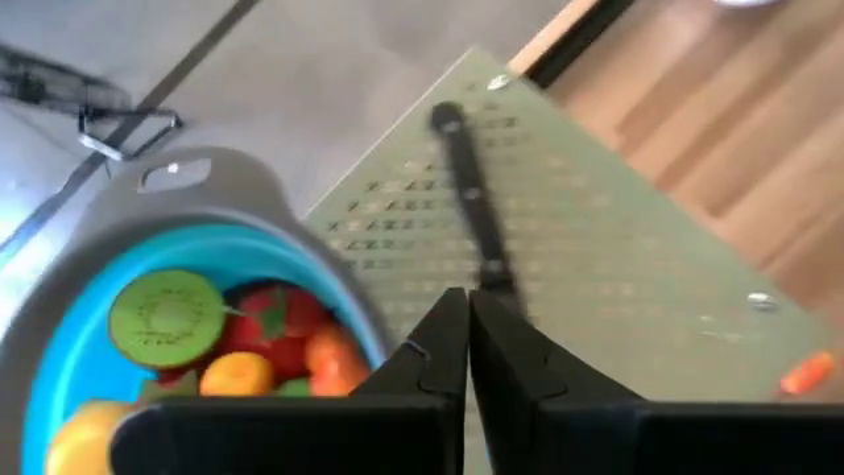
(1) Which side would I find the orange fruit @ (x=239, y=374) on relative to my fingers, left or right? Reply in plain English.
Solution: Left, no doubt.
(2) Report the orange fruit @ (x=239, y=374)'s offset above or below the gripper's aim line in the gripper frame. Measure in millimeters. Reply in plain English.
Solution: 67 millimeters down in the tool frame.
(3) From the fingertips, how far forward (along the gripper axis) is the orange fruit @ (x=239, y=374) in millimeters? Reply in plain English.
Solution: 64 millimeters or so.
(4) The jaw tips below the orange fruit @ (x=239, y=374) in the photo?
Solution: No.
